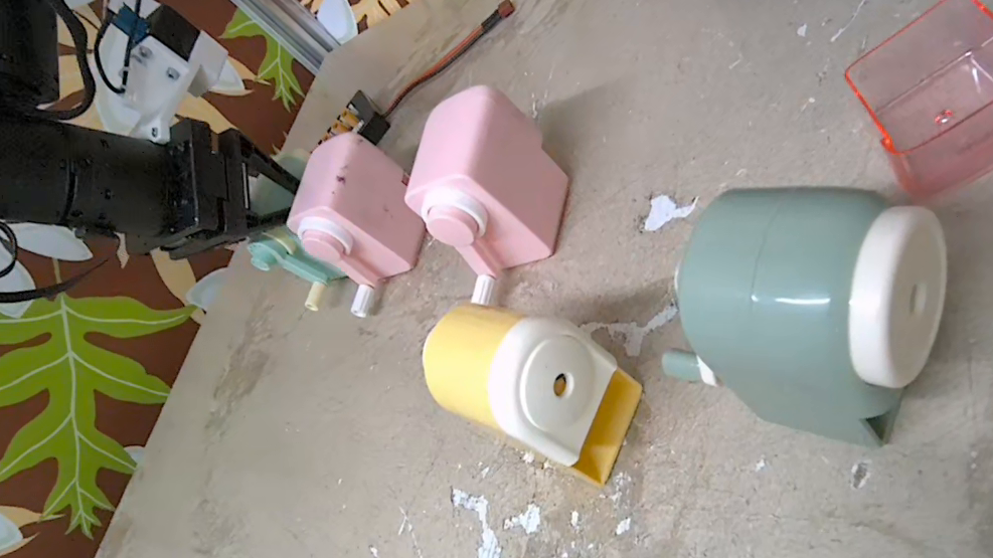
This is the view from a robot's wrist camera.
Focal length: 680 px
Question: how far between the pink pencil sharpener @ column 488, row 189 and the yellow sharpener @ column 521, row 373
Report lengths in inches. Leave out the unit.
Answer: 5.6

Question: Determine whether the yellow sharpener @ column 521, row 373 is wider than 0.8 inches.
Answer: Yes

Question: How much is the width of the pink pencil sharpener @ column 488, row 189 in inches? Leave out the unit.
Answer: 3.1

Question: How far does the pink pencil sharpener @ column 488, row 189 lie from the point of view of this shot in inches? Leave out the unit.
Answer: 14.0

Question: Please tell me how long the yellow sharpener @ column 521, row 373 is. Report lengths in inches. Leave out the unit.
Answer: 3.8

